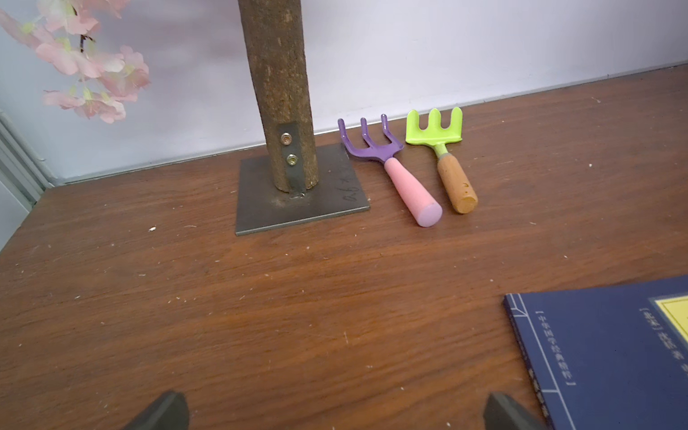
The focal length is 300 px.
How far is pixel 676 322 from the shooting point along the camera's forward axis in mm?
213

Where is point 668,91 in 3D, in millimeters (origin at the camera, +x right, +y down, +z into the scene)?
(478, -172, 462)

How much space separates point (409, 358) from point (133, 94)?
356 millimetres

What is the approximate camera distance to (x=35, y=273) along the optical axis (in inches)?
11.59

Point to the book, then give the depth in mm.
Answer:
(628, 392), 184 mm

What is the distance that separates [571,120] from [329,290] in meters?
0.406

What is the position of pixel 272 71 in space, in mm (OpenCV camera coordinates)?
(-63, -116, 262)

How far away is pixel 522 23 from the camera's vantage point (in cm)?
49.7

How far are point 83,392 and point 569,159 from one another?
0.505 meters

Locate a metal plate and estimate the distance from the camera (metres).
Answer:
(325, 210), 0.317 metres

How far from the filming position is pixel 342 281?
256 millimetres

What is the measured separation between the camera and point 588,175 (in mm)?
335

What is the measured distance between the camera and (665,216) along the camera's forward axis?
0.935ft

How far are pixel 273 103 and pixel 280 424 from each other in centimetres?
24.2

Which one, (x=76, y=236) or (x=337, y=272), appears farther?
(x=76, y=236)

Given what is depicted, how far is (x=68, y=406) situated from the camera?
20.0cm

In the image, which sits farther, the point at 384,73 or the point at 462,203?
the point at 384,73

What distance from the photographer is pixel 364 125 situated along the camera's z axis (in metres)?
0.426

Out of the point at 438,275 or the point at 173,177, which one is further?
the point at 173,177
